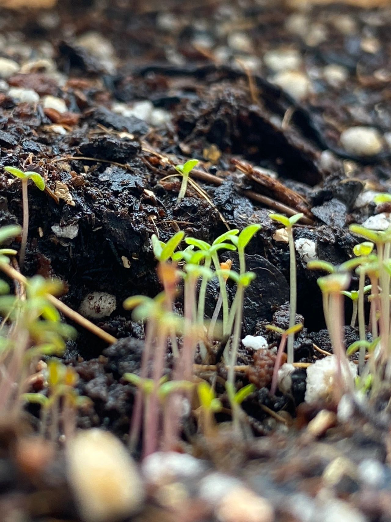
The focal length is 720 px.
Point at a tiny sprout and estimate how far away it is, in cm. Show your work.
Position in the image: (292, 274)
Endpoints: (289, 218), (293, 360)
Apparent size = √((293 - 289)² + (360 - 218)²) = 142 px
Real size ≈ 1.9 cm
Depth = focal length · real size / apparent size = 720 · 1.9 / 142 = 9.6 cm
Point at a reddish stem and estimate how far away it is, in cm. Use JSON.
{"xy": [278, 363], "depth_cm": 9.5}
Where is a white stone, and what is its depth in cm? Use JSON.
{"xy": [170, 467], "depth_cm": 7.5}
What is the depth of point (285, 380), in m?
0.10
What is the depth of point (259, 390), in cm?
9.5
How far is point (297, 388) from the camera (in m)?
0.10
